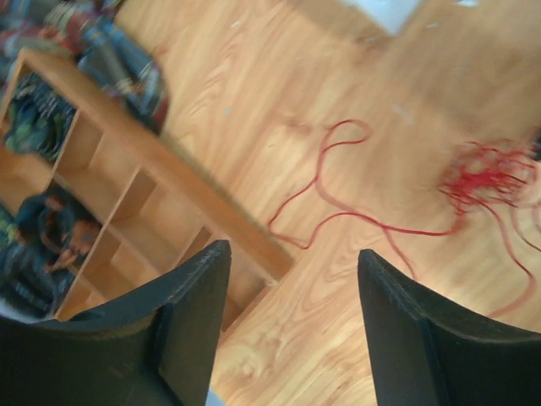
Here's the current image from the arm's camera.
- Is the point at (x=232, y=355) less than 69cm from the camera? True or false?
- True
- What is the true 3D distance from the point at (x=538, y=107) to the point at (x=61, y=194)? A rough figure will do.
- 45cm
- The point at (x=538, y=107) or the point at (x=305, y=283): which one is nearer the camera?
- The point at (x=538, y=107)
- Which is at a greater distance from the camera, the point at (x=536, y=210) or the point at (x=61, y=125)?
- The point at (x=61, y=125)
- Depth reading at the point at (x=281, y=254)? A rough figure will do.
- 37cm
